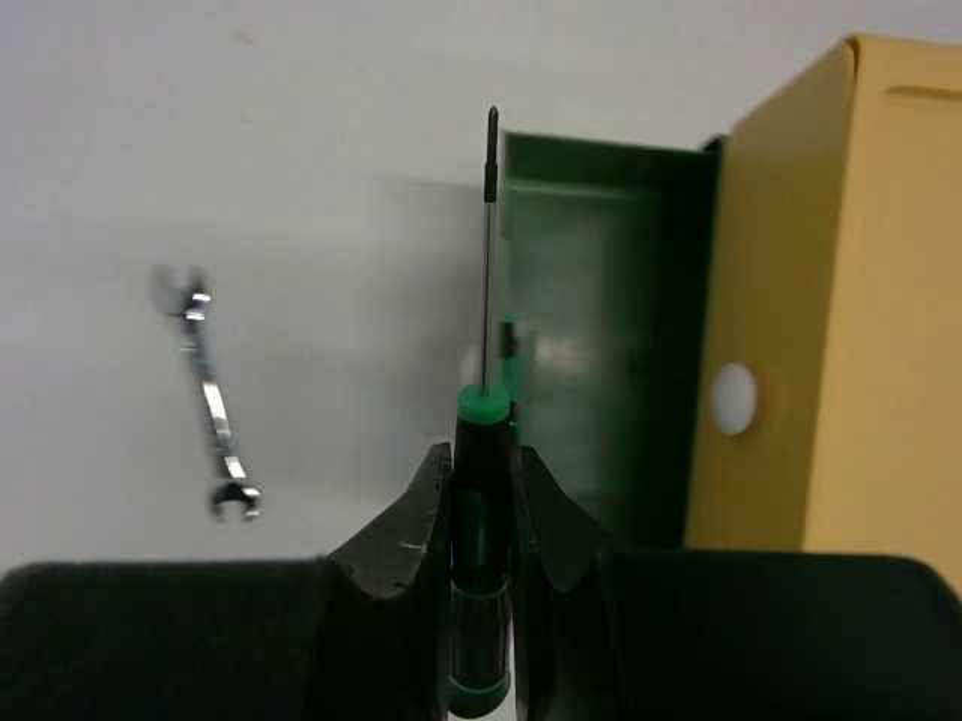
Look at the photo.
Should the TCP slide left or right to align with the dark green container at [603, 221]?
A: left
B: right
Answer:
B: right
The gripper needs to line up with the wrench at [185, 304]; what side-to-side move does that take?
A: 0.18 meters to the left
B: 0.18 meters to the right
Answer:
A: 0.18 meters to the left
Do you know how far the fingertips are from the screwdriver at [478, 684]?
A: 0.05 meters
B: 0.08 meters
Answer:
A: 0.05 meters
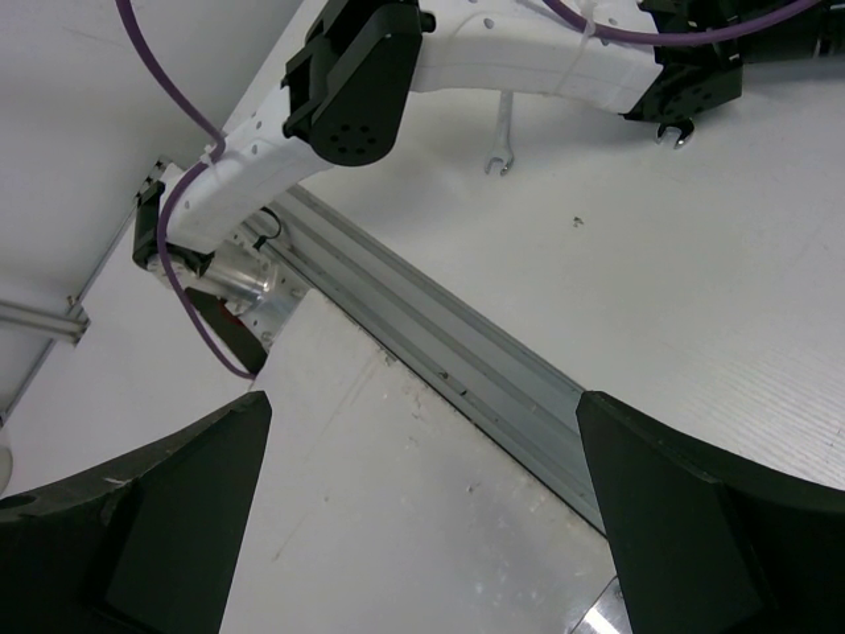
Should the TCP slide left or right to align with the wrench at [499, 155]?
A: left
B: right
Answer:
B: right
